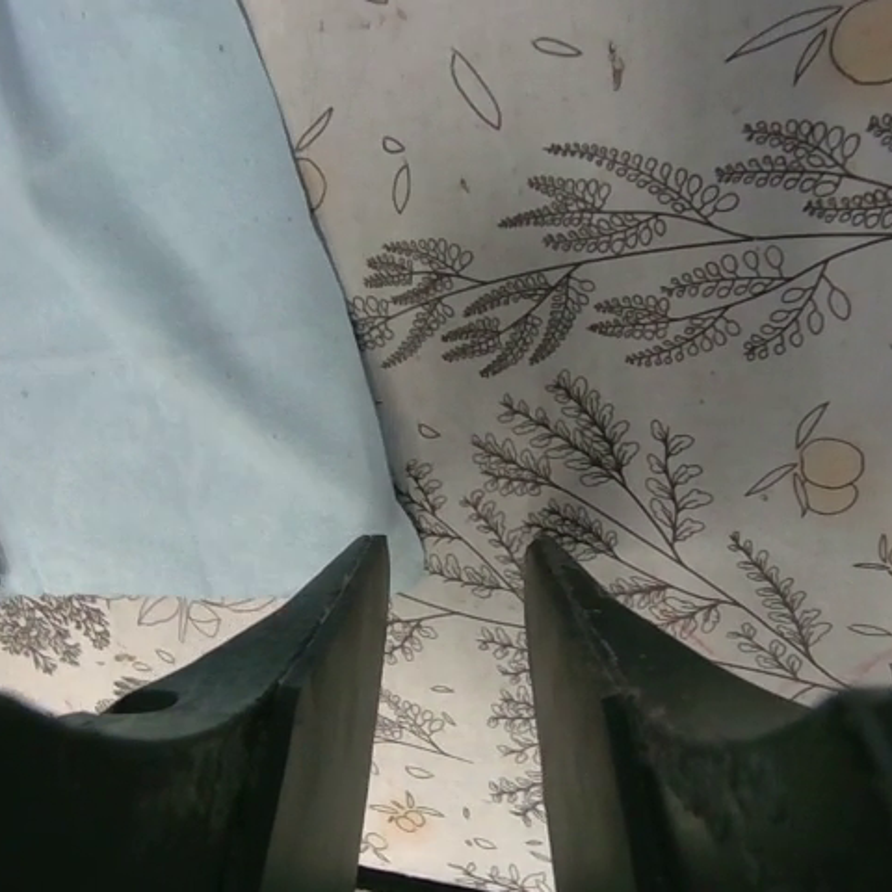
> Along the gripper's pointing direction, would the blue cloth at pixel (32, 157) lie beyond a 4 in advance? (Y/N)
N
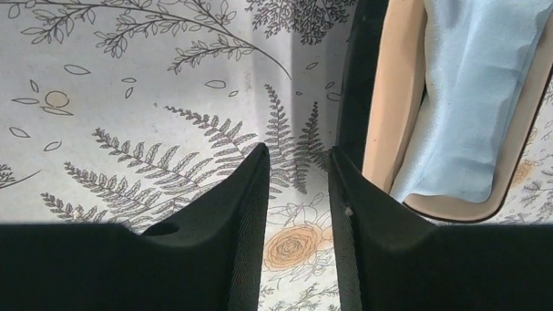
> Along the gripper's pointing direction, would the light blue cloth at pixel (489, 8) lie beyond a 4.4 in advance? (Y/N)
N
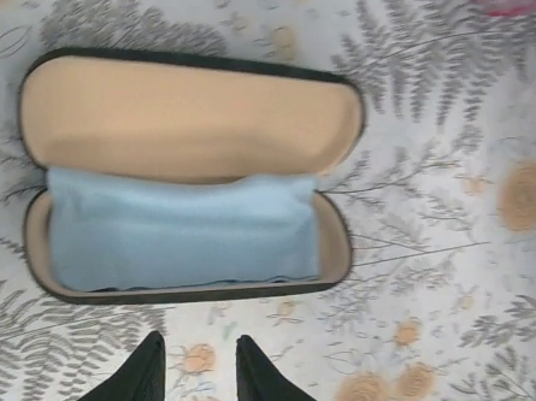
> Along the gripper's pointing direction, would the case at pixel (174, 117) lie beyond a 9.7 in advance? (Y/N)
N
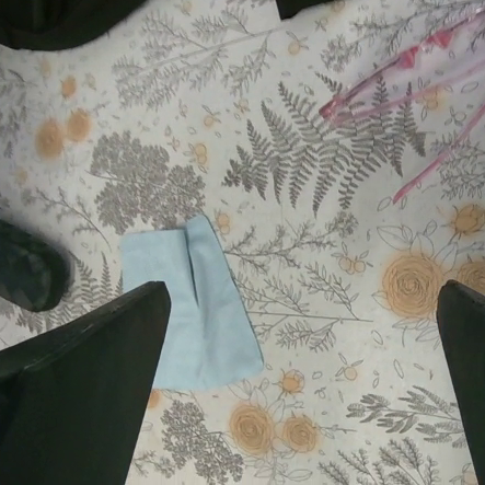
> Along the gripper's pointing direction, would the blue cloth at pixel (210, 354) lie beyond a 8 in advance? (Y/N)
N
